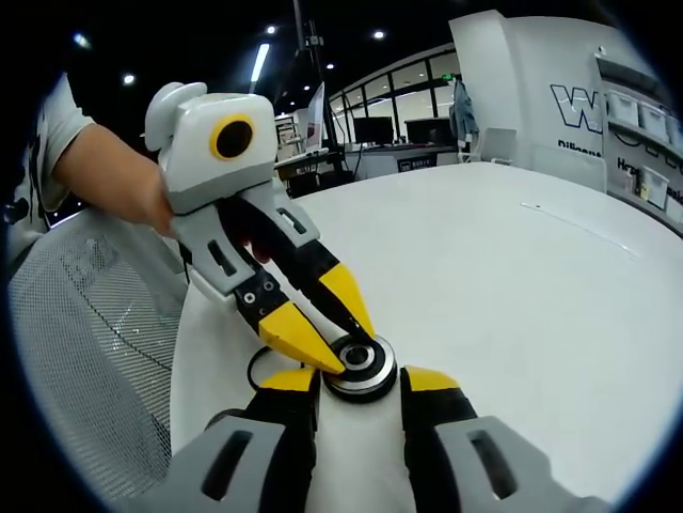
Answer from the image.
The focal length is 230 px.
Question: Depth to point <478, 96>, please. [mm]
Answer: 1570

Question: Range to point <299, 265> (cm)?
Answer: 13.0

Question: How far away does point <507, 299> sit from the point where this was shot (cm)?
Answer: 15.5

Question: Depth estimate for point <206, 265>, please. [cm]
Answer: 10.3

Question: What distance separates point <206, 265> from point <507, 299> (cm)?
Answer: 21.6

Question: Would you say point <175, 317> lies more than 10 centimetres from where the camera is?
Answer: yes

